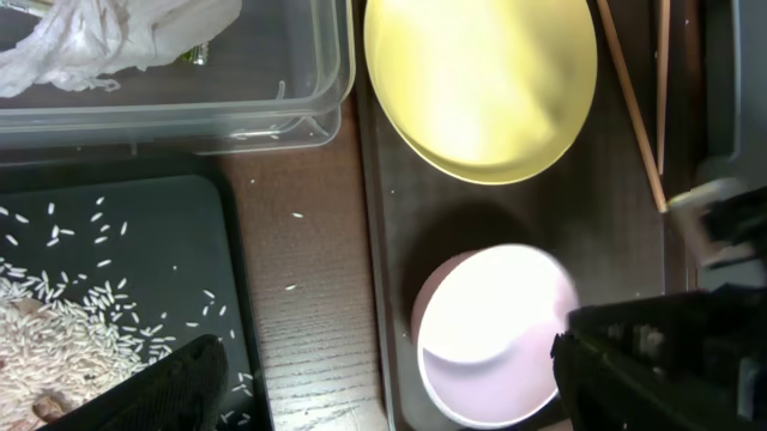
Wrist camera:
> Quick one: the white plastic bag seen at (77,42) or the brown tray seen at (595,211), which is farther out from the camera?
The brown tray.
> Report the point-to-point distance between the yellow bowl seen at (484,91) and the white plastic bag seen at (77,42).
243 mm.
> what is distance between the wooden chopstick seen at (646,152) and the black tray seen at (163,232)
384 mm.
